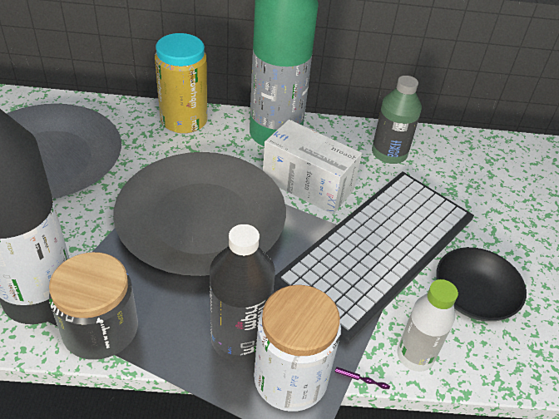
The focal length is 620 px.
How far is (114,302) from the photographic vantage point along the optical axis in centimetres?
65.9

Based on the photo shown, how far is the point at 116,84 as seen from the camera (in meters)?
1.216

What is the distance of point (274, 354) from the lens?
61.0 cm

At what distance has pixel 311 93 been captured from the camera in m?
1.206

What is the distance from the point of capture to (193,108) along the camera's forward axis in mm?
967

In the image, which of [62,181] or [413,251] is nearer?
[413,251]

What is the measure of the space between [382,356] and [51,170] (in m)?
0.544

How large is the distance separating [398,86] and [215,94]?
0.433 meters

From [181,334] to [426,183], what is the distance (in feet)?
1.487

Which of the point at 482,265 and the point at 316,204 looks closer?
the point at 482,265

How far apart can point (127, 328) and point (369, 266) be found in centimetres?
31.8

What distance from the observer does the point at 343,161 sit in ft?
2.851

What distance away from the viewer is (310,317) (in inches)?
24.37

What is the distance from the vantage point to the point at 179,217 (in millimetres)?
870

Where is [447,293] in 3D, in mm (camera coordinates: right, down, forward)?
(179, 90, 652)

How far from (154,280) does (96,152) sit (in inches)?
10.28

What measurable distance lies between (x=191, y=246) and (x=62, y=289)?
0.689ft

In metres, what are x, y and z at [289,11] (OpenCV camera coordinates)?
(0.014, -0.265, 0.825)

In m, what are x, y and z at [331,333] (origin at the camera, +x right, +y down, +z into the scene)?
(0.051, 0.123, 0.607)

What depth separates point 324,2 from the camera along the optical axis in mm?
1069
